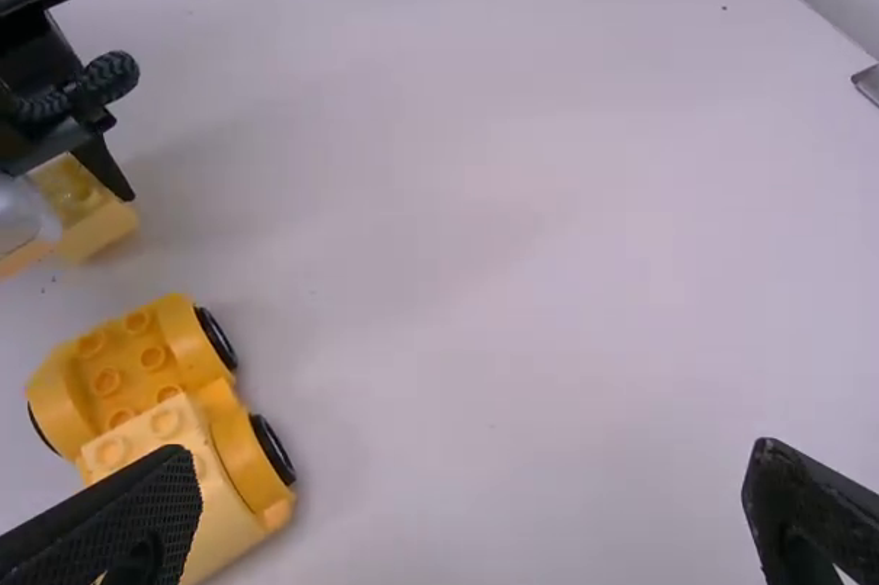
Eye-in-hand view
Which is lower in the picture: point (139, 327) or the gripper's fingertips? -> the gripper's fingertips
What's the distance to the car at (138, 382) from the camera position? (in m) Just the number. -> 0.194
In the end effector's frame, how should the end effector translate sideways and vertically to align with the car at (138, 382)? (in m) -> left by 0.113, then down by 0.048
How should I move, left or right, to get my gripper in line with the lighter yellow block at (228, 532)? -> left
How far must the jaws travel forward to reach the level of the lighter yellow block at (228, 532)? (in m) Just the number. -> 0.047
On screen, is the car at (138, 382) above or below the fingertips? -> above
